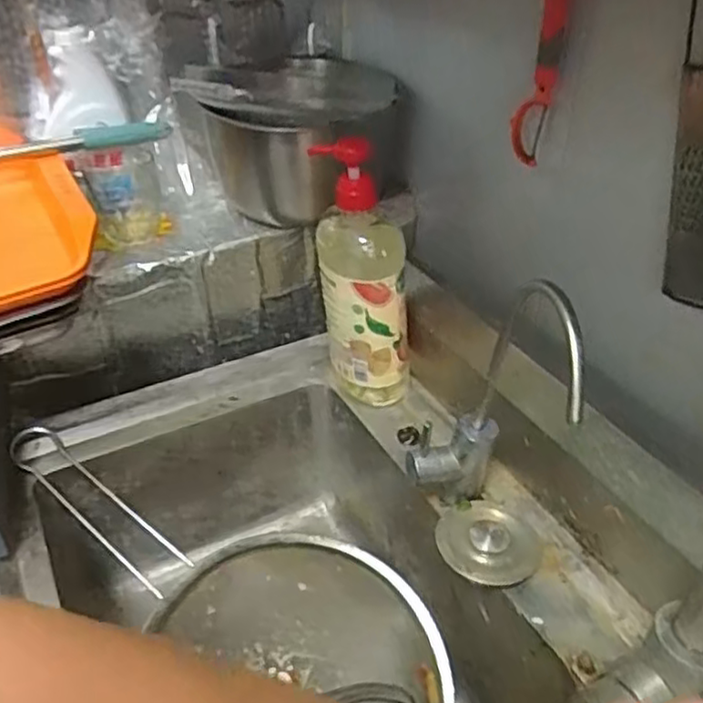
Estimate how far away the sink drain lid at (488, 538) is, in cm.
58.6
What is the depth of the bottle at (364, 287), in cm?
68.7
